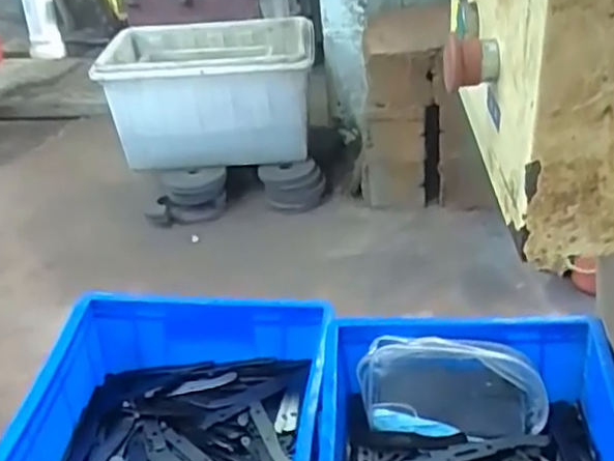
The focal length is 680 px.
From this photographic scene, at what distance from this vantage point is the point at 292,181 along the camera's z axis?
2369mm

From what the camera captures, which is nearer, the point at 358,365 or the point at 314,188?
the point at 358,365

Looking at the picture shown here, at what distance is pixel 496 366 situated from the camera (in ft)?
2.380

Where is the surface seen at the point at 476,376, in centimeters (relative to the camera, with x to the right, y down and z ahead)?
(18.7, 16.1, 73.0)

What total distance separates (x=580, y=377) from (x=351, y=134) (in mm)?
2050

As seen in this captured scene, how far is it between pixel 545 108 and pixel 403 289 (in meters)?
1.805

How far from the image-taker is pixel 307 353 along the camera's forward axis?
85.6cm

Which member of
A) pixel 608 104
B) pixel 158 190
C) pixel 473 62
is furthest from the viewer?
pixel 158 190

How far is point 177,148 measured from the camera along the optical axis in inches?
87.07

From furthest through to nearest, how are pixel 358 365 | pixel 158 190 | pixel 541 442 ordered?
1. pixel 158 190
2. pixel 358 365
3. pixel 541 442

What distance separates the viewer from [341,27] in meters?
2.866

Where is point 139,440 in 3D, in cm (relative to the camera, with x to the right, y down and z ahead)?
(-18.5, 23.3, 76.0)

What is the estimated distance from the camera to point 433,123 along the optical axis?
218.9 cm

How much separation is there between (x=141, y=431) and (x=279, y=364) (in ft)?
0.584

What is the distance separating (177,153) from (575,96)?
6.462 ft

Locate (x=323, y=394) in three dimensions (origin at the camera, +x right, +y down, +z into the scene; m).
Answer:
(0.017, 0.167, 0.690)

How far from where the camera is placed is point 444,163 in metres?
2.234

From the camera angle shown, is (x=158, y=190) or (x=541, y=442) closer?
(x=541, y=442)

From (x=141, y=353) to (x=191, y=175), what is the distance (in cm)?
148.7

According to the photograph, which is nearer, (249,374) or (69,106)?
(249,374)

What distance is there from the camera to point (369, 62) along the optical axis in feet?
7.301

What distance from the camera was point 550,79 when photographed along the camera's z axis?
1.110 feet

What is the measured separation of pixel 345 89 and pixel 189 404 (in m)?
1.855
